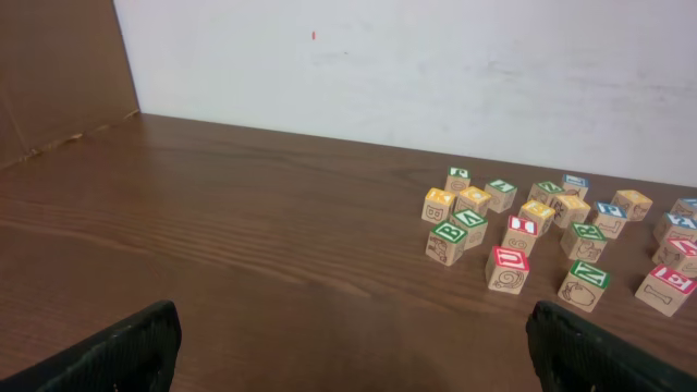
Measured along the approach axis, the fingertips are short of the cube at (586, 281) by 177 millimeters.
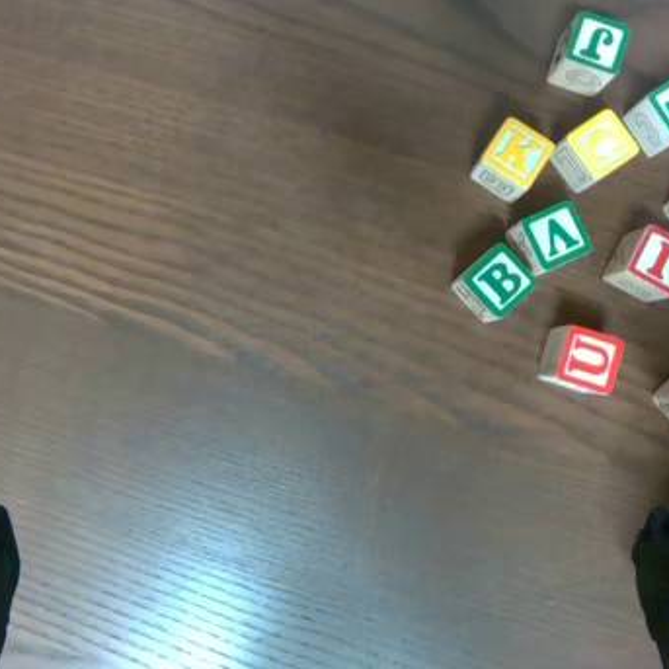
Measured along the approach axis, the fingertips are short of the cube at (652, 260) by 244 millimeters.
